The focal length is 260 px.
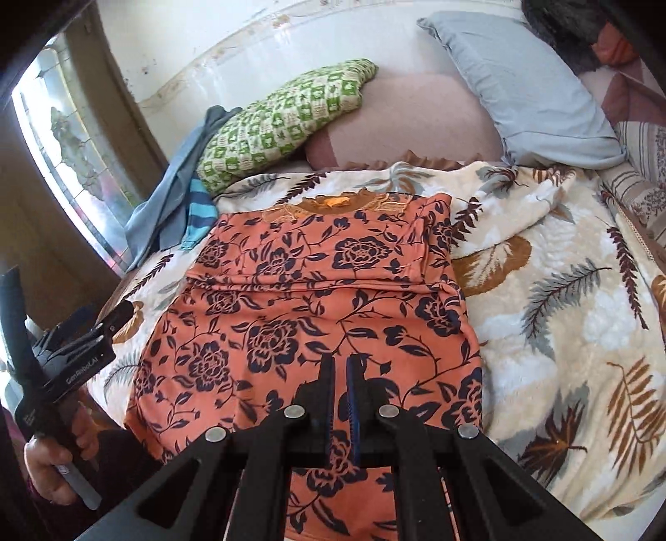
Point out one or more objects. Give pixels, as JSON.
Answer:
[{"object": "bed", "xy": [562, 333]}]

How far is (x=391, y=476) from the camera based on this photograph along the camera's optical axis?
0.571 feet

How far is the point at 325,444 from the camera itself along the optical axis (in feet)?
0.224

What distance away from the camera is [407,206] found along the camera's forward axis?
1.320 ft

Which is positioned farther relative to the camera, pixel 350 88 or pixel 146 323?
pixel 350 88

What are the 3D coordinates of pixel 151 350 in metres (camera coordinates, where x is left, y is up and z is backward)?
(0.301, -0.093, -0.326)

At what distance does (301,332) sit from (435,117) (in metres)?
0.582

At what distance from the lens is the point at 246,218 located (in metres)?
0.473

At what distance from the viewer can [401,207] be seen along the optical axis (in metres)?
0.407

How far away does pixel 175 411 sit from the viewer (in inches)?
10.40

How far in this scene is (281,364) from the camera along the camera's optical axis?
26.6 cm

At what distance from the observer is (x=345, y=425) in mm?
213

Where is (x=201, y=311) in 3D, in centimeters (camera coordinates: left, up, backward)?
(21.8, -2.9, -37.0)

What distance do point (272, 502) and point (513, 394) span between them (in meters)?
0.205

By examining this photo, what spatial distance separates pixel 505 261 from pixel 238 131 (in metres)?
0.694

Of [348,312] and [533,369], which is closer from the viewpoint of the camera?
[533,369]

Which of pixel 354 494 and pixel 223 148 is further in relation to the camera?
pixel 223 148

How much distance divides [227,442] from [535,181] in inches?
23.73
